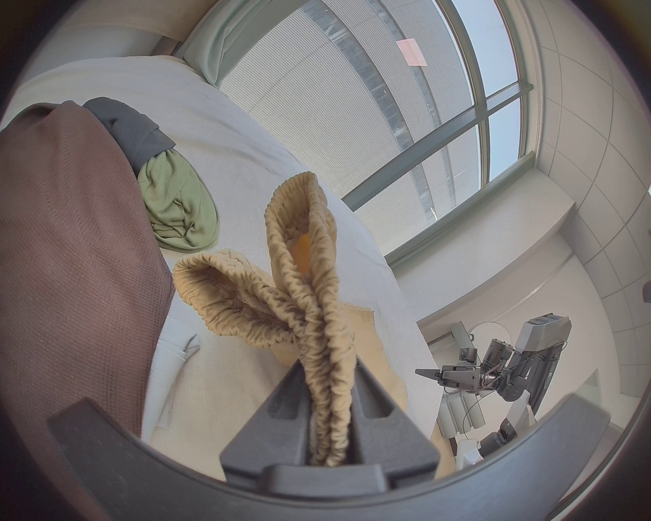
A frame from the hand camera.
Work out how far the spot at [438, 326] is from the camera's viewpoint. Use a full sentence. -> From where the picture was taken, the spot at [438, 326] is about 2.04 meters away.
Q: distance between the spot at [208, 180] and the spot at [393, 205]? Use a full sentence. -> The spot at [393, 205] lies at a distance from the spot at [208, 180] of about 1.67 meters.
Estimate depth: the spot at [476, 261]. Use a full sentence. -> The estimated depth of the spot at [476, 261] from the camera is 1.60 meters.
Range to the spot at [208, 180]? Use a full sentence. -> The range from the camera to the spot at [208, 180] is 0.24 meters.
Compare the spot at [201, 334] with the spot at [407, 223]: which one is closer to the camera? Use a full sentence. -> Between the spot at [201, 334] and the spot at [407, 223], the one that comes first in depth is the spot at [201, 334].
